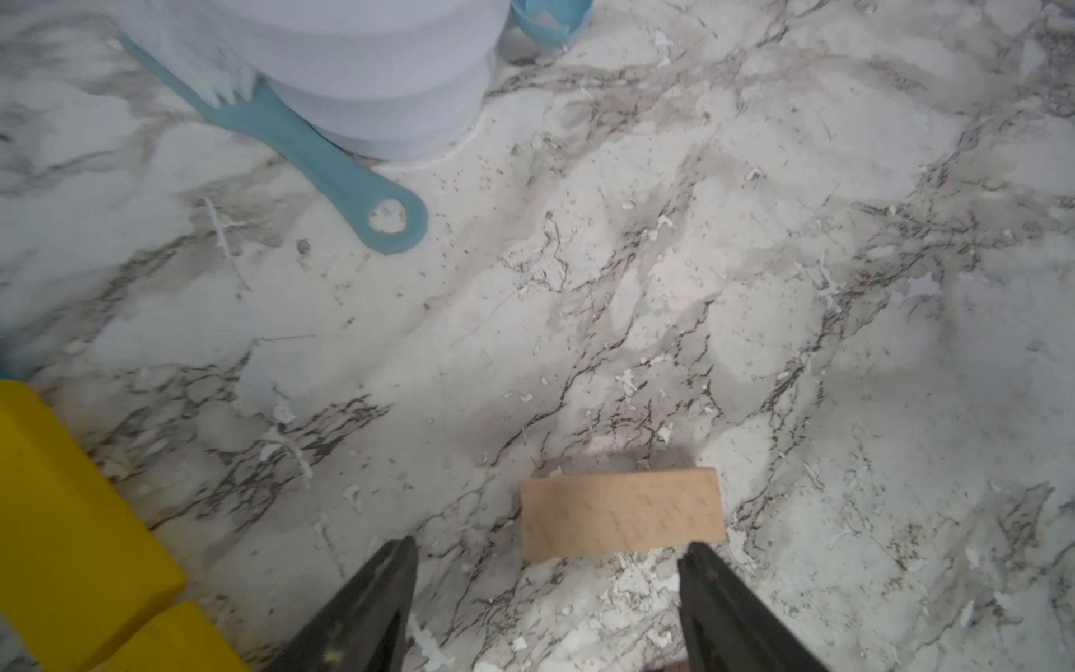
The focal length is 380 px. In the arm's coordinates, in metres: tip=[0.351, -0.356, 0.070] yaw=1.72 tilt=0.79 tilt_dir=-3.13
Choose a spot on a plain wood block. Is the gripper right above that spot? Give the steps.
Plain wood block: at (623, 517)
Where the gripper would land: (527, 532)
Gap right in the picture ≈ 0.036 m
Gap up in the picture ≈ 0.005 m
Picture right, in the arm's axes = (cos(yaw), sin(yaw)) = (cos(1.72), sin(1.72)) = (-0.149, 0.989)
Picture up, in the arm's axes = (-sin(yaw), cos(yaw)) = (-0.989, -0.149)
Move = gap right * picture right + gap up * picture up = 0.036 * (-0.149, 0.989) + 0.005 * (-0.989, -0.149) = (-0.010, 0.035) m
Goal = tip + move = (0.351, -0.356) + (-0.010, 0.035) = (0.341, -0.321) m
Distance to move = sqrt((-0.010)^2 + 0.035^2) = 0.036 m
Lined up (within 0.02 m)? 0.036 >= 0.02, so no
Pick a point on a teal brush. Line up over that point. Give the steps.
Teal brush: at (302, 140)
Where the gripper would land: (527, 532)
Gap right in the picture ≈ -0.101 m
Gap up in the picture ≈ 0.151 m
Picture right, in the arm's axes = (cos(yaw), sin(yaw)) = (cos(1.72), sin(1.72)) = (-0.149, 0.989)
Picture up, in the arm's axes = (-sin(yaw), cos(yaw)) = (-0.989, -0.149)
Move = gap right * picture right + gap up * picture up = -0.101 * (-0.149, 0.989) + 0.151 * (-0.989, -0.149) = (-0.134, -0.122) m
Goal = tip + move = (0.351, -0.356) + (-0.134, -0.122) = (0.217, -0.478) m
Distance to move = sqrt((-0.134)^2 + (-0.122)^2) = 0.181 m
Lined up before moving (within 0.02 m)? 0.181 >= 0.02, so no
